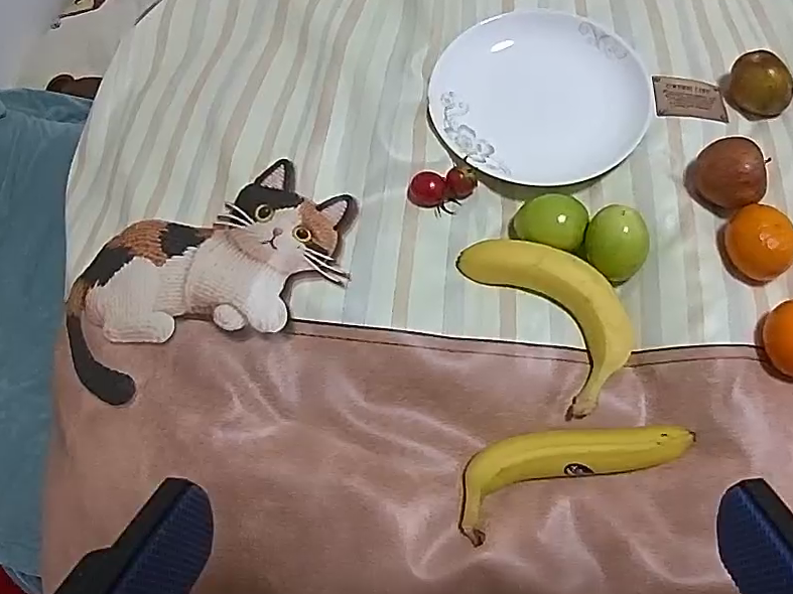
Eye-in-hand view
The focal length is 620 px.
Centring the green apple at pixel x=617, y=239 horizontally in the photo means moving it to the left.
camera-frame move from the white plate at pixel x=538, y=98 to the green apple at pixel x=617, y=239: 4cm to the right, 13cm down and 9cm back
